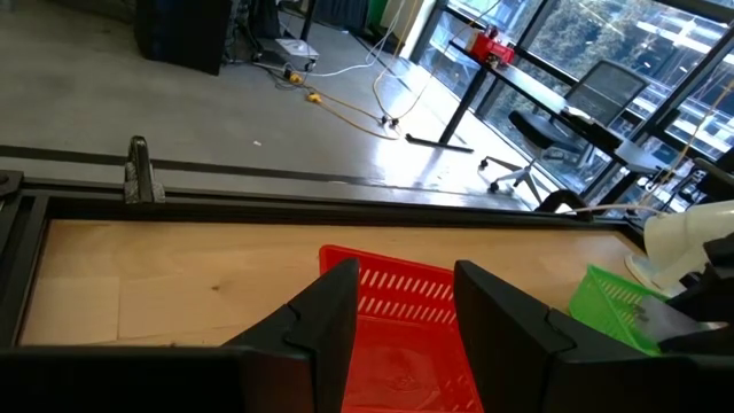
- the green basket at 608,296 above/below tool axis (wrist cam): Down: 0.16m
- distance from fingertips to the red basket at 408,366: 0.19m
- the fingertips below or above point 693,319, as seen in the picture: Above
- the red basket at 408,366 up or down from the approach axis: Down
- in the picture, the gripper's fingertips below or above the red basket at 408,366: Above
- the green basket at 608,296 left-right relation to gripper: Right
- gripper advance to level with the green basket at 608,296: 0.24m
